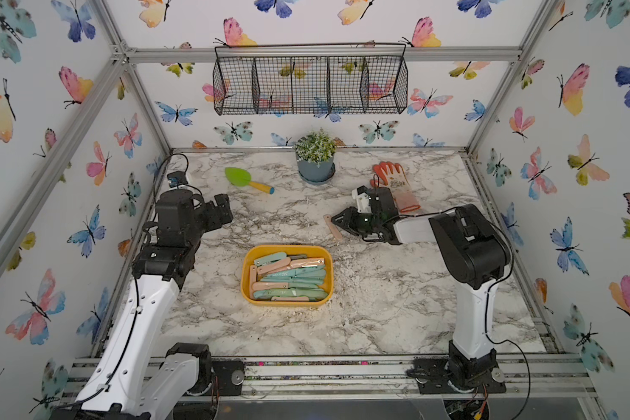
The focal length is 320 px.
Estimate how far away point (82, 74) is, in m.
0.811
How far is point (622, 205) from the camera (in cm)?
66.2
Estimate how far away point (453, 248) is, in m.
0.554
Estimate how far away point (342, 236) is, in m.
0.991
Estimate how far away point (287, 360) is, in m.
0.785
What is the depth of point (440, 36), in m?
0.939
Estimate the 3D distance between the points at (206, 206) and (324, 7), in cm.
62.6
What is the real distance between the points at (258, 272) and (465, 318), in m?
0.526
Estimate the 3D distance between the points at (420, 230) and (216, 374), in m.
0.577
